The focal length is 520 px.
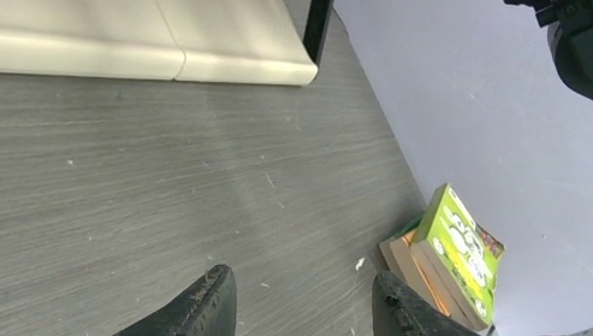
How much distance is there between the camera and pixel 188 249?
1.260 feet

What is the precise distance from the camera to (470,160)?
78.9 cm

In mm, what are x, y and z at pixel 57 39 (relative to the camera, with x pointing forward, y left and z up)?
(345, 153, 82)

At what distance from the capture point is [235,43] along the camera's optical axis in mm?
517

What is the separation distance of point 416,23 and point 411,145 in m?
0.185

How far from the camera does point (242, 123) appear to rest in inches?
20.28

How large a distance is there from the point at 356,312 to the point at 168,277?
0.235m

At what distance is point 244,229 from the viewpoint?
445 millimetres

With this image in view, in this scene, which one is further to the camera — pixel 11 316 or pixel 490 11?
pixel 490 11

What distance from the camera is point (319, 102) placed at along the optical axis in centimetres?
67.2

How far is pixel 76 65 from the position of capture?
364mm

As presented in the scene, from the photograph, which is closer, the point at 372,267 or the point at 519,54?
the point at 372,267

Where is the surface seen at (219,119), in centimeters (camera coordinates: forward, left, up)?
(48.7, 7.0, 4.3)

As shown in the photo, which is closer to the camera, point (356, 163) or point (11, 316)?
point (11, 316)

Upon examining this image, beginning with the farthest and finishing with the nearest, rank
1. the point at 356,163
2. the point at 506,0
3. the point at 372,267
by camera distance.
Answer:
1. the point at 356,163
2. the point at 372,267
3. the point at 506,0

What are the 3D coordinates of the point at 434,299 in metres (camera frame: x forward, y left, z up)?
(0.580, -0.159, -0.151)

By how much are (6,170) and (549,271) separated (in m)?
0.715

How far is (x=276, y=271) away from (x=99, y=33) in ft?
0.765

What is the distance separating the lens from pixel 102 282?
1.043 feet

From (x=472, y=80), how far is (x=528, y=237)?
249mm

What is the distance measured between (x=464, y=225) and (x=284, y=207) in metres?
0.306

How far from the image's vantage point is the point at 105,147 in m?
0.369

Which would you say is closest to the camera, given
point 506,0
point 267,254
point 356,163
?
point 506,0
